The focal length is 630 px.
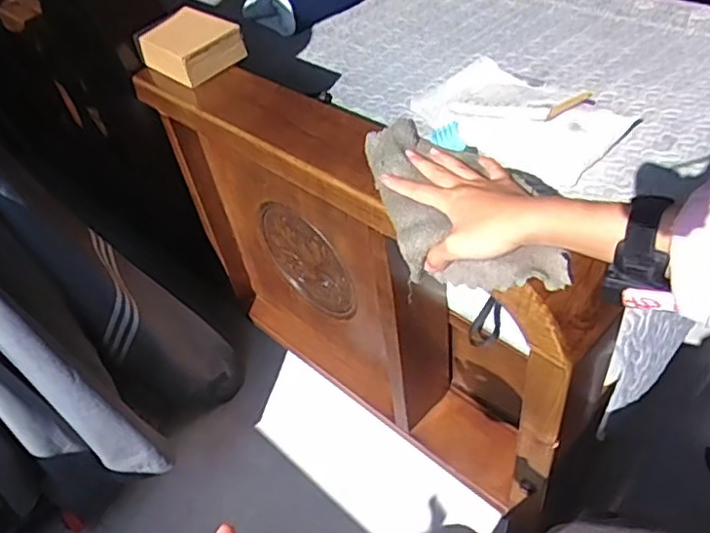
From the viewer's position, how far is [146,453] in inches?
33.99

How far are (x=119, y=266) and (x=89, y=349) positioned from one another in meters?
0.123

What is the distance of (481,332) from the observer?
0.781 meters

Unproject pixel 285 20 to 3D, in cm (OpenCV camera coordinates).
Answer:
(-13.0, -45.8, 118.4)

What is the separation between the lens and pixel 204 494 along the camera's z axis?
100.5 centimetres

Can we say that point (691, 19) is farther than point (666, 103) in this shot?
Yes

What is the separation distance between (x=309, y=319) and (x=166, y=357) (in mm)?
233

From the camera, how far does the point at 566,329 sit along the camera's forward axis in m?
0.530

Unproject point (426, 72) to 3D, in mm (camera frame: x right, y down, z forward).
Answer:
(117, -320, 1053)

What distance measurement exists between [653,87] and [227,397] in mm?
853

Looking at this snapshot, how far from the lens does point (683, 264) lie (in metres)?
0.401

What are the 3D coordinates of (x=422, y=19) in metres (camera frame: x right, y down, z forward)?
(0.124, -0.458, 1.182)

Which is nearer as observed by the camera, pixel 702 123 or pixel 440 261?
pixel 440 261

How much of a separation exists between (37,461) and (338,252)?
1.619ft

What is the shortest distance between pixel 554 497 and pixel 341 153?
63.2 centimetres

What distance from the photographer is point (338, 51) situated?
113.8 cm

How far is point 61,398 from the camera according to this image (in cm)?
77.2

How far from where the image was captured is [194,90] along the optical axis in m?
0.795

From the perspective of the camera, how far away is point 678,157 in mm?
809

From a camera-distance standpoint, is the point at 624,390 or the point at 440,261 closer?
the point at 440,261

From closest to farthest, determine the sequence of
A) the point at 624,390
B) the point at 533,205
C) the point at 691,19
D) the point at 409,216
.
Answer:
the point at 533,205, the point at 409,216, the point at 624,390, the point at 691,19

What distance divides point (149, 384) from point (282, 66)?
60.2cm

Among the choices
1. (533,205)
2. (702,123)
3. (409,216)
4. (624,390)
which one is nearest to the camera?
(533,205)
